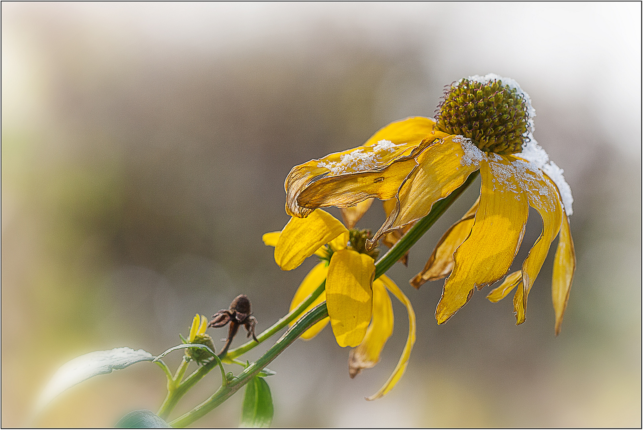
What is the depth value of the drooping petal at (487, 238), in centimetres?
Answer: About 10.9 cm from the camera.
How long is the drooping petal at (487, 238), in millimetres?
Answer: I'd say 37 mm.
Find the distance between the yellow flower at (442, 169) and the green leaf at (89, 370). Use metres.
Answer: That's roughly 0.086 m.
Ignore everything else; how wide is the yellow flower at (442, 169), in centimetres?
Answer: That'd be about 6.6 cm.
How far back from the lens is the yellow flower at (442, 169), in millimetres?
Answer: Close to 113 mm.
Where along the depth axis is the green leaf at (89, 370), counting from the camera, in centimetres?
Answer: Roughly 10.3 cm.
